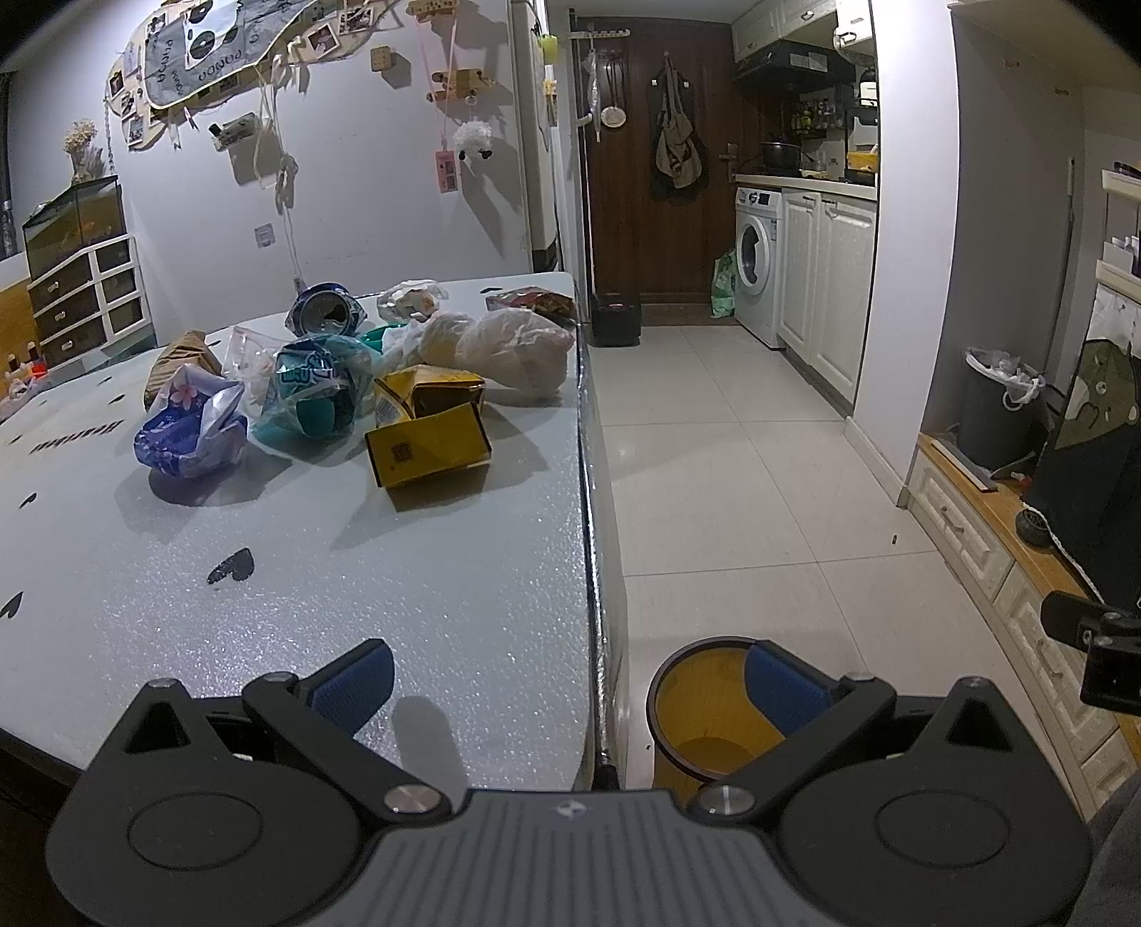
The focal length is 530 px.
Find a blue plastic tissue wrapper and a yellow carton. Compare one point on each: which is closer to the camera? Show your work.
Blue plastic tissue wrapper: pixel (176, 446), depth ≈ 27.3 cm
Yellow carton: pixel (429, 429), depth ≈ 23.6 cm
Depths: 23.6 < 27.3
Closer to the camera: yellow carton
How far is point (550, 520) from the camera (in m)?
0.22
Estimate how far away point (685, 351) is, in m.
2.52
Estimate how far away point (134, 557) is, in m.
0.22
